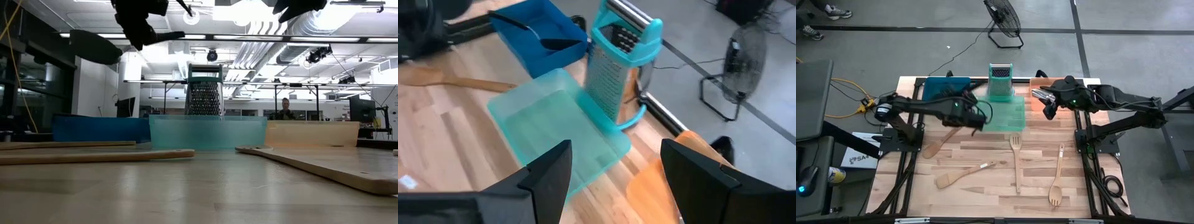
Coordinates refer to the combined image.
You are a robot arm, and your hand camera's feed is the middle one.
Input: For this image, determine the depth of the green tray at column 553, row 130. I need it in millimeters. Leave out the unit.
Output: 459
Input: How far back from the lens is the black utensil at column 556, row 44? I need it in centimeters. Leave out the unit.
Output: 53.5
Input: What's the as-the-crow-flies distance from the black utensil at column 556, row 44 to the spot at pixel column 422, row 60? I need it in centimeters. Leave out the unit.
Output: 36.9
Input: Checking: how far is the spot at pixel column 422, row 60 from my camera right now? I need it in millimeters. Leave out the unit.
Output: 539
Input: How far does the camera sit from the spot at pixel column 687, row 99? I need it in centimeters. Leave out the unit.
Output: 167.3
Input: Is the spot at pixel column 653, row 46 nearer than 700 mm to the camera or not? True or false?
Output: True.
